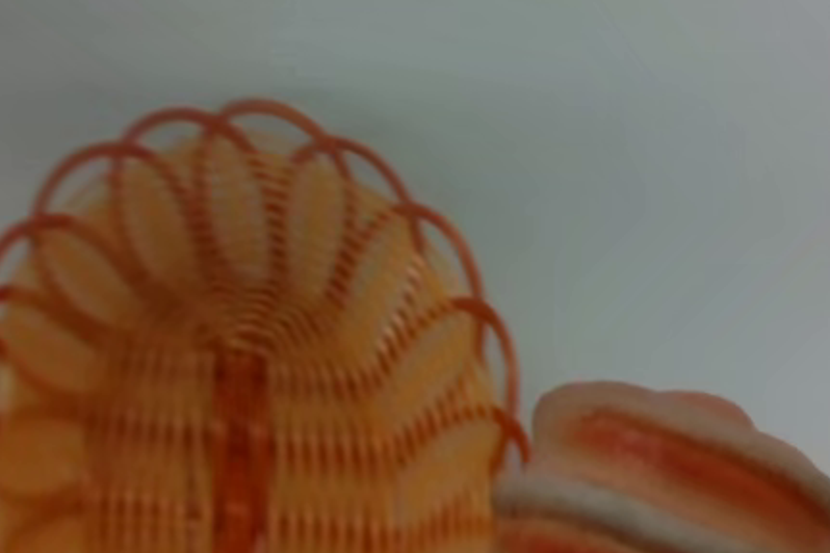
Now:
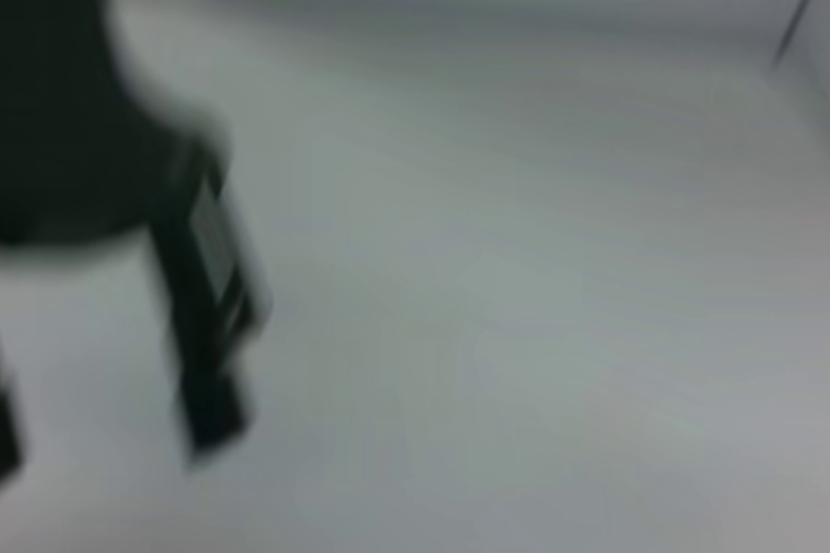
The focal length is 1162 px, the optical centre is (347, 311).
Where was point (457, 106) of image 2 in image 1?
out of view
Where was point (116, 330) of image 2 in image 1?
out of view
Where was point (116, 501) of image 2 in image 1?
out of view
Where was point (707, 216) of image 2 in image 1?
out of view
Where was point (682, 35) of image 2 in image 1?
out of view
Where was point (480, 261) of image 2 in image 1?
out of view
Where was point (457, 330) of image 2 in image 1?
out of view
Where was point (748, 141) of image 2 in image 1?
out of view
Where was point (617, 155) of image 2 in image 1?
out of view
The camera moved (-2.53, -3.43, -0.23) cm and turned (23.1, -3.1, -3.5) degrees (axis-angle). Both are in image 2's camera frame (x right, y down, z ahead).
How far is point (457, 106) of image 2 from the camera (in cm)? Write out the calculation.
Same point in image 1: out of view, so can't triangulate
Depth ≈ 66.2 cm
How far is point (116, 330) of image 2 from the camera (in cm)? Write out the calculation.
Same point in image 1: out of view, so can't triangulate
Depth ≈ 48.8 cm
